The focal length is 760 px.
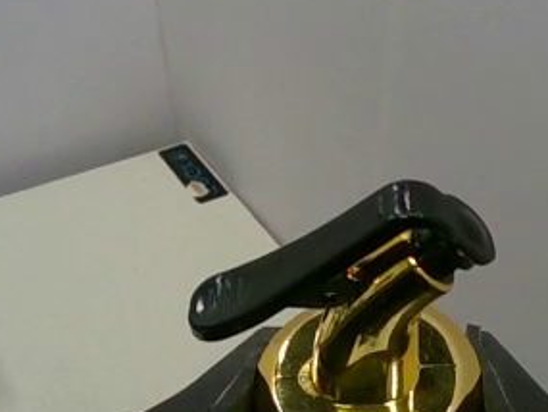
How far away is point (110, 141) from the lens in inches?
35.05

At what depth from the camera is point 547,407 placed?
0.096 m

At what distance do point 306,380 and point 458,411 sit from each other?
2.3 centimetres

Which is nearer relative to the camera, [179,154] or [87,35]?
[87,35]

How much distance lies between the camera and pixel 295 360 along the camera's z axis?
11.5 cm

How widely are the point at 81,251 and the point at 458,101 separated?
0.440 meters

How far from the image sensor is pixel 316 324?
0.386ft

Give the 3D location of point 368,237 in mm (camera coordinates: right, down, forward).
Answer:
(11, 4, 89)

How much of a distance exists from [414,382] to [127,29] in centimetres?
77.1

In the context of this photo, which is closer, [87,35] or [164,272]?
[164,272]

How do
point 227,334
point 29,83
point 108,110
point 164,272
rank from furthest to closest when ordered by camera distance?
point 108,110, point 29,83, point 164,272, point 227,334

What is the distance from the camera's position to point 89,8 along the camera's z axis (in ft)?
2.632

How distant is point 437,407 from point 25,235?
28.37 inches

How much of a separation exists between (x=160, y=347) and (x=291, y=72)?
10.00 inches

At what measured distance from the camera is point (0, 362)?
0.651 metres

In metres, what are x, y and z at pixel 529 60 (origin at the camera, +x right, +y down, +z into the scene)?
(0.132, -0.076, 0.381)

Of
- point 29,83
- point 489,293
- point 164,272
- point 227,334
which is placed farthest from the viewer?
point 29,83

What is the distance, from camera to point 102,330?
2.214ft

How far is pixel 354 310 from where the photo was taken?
0.328ft

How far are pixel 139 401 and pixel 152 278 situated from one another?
0.469ft

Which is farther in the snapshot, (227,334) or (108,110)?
(108,110)

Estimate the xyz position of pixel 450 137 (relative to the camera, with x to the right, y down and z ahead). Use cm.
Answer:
(10.9, -4.2, 45.9)

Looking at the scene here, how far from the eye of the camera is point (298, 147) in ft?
2.150
